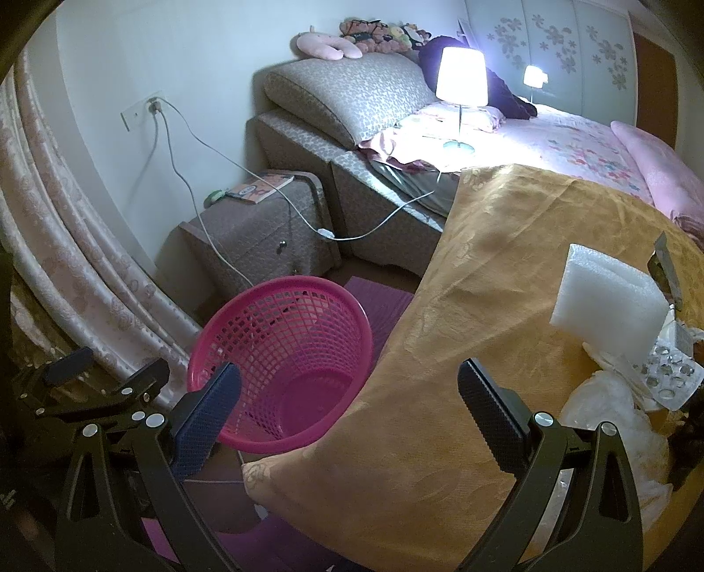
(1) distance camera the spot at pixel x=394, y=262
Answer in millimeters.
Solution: Around 1008 mm
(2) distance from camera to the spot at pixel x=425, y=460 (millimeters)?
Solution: Around 120 mm
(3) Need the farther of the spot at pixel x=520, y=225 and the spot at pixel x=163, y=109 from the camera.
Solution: The spot at pixel x=163, y=109
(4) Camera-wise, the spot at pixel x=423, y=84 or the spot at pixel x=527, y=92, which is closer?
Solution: The spot at pixel x=423, y=84
